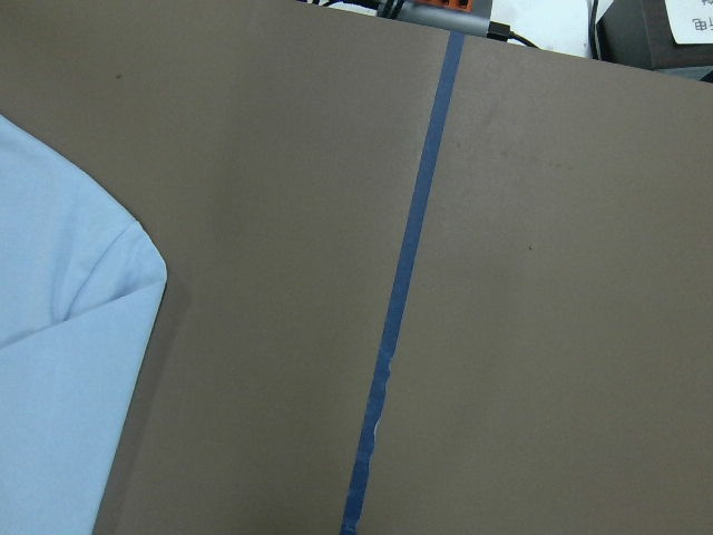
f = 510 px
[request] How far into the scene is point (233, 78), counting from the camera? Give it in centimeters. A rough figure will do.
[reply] About 35 cm.
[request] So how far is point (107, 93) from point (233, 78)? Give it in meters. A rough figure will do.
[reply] About 0.09 m.
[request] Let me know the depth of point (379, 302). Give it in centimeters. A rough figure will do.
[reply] About 33 cm.
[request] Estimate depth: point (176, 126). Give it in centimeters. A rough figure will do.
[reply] About 34 cm.
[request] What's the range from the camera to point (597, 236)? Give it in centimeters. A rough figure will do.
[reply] About 33 cm.
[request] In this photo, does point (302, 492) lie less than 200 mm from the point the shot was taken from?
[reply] No.
